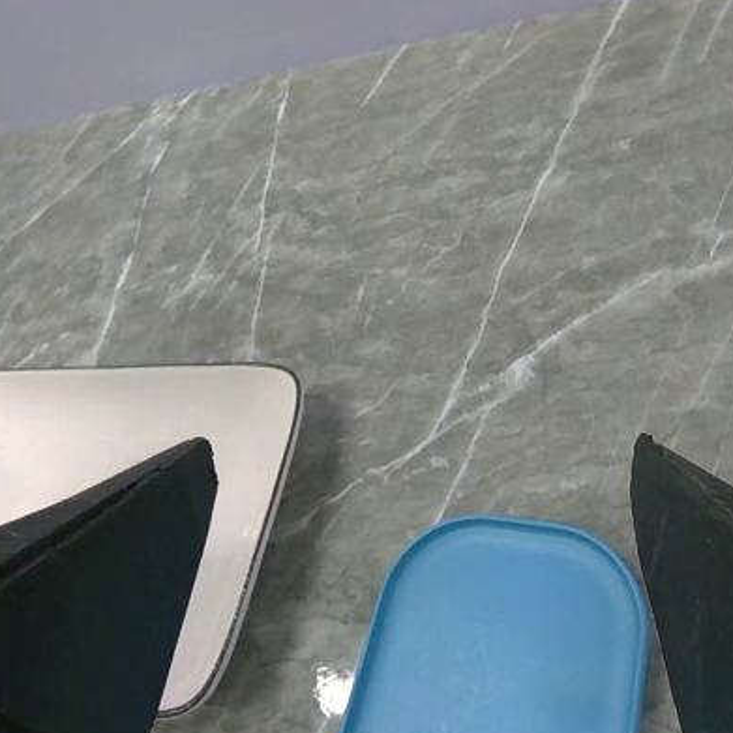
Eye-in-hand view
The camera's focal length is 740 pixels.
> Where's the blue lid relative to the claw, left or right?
right
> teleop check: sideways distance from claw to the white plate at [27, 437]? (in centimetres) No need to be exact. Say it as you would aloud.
left by twenty-two centimetres
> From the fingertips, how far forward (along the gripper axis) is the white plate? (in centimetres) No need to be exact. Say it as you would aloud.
fourteen centimetres
